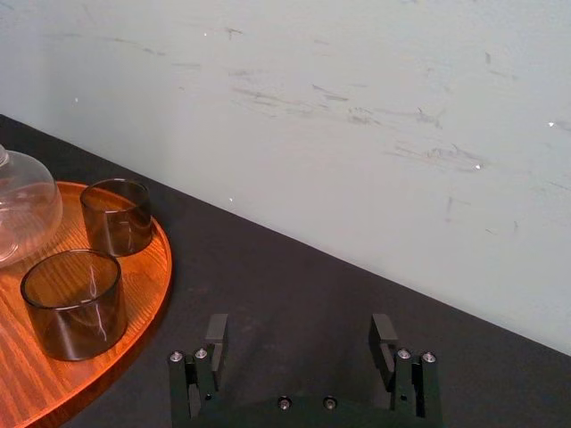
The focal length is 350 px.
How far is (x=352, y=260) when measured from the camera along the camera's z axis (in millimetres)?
436

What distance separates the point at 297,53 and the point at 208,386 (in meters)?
0.324

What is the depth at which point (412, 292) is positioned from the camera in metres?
0.399

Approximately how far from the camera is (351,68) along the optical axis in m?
0.342

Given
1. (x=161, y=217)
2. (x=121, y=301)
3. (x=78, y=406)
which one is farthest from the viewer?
(x=161, y=217)

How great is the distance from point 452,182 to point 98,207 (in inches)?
14.58

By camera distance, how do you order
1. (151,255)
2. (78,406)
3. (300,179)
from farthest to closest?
(300,179) → (151,255) → (78,406)

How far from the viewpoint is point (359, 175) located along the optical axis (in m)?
0.386

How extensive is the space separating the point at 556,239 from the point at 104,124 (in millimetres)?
596

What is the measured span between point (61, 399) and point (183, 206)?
0.929 ft

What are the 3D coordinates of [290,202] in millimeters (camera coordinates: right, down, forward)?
(3, -21, 441)

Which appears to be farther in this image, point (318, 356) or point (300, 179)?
point (300, 179)

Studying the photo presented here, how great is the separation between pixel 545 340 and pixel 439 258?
0.140 m

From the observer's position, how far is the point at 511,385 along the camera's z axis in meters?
0.313

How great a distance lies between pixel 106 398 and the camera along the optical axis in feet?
0.826

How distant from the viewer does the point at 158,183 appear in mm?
520

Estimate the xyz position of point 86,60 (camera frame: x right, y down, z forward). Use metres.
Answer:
(-0.287, -0.227, 0.496)

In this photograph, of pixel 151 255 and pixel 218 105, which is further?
pixel 218 105

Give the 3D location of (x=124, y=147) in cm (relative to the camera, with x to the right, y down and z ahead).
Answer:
(-25.0, -11.0, 53.5)

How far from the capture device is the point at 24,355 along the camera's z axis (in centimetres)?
26.4

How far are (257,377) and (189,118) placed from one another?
32.9cm

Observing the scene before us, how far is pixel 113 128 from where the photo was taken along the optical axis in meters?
0.529
